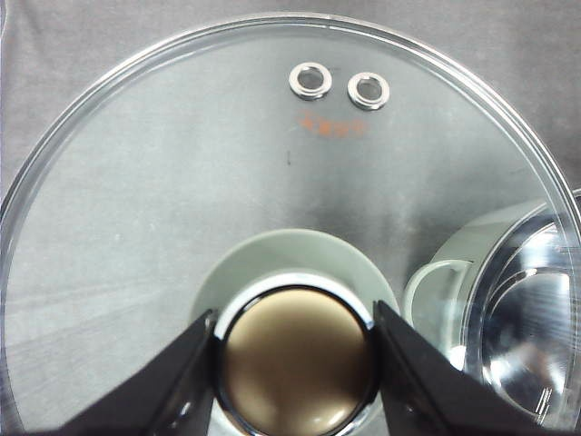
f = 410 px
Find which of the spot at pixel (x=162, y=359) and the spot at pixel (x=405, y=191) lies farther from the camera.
spot at pixel (x=405, y=191)
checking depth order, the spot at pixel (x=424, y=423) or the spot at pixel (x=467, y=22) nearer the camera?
spot at pixel (x=424, y=423)
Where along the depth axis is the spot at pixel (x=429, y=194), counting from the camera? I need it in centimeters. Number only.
43.3
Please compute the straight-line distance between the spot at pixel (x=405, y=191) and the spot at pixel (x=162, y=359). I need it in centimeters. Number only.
38.5
